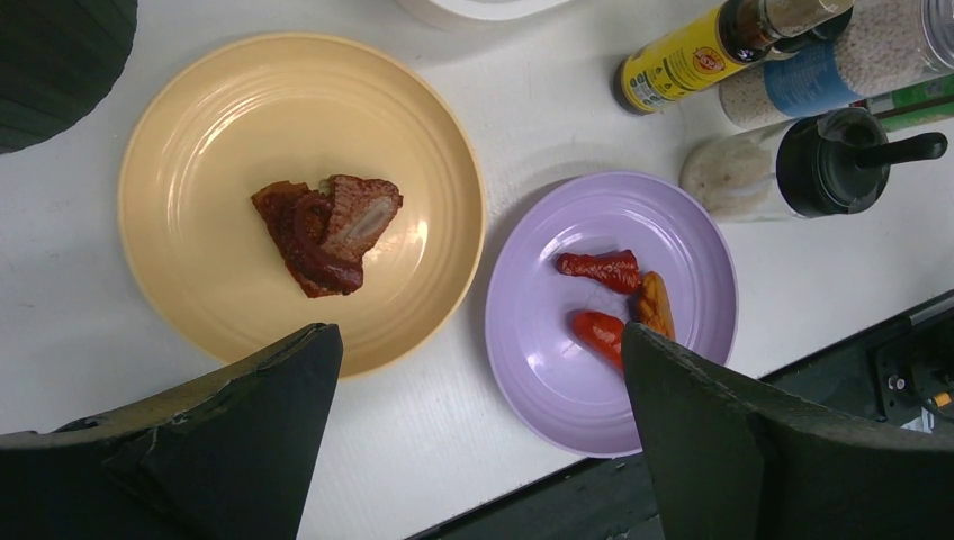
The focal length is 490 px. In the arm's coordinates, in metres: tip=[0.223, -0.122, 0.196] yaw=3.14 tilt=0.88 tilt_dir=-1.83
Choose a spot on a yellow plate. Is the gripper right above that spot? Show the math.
Yellow plate: at (296, 107)
Where the gripper would land: (403, 294)
Error right in the image ≈ -0.063 m
Error up in the image ≈ 0.113 m
Image right, in the arm's axes = (cos(yaw), sin(yaw)) = (cos(3.14), sin(3.14)) = (-1.000, 0.002)
Image up, in the arm's axes = (-sin(yaw), cos(yaw)) = (-0.002, -1.000)
Move = error right × image right + error up × image up = -0.063 × (-1.000, 0.002) + 0.113 × (-0.002, -1.000) = (0.063, -0.113) m
New position = tip + move = (0.223, -0.122) + (0.063, -0.113) = (0.286, -0.235) m
Length of the move = √(0.063² + (-0.113)²) = 0.129 m
Lined up (within 0.02 m)? 0.129 ≥ 0.02, so no
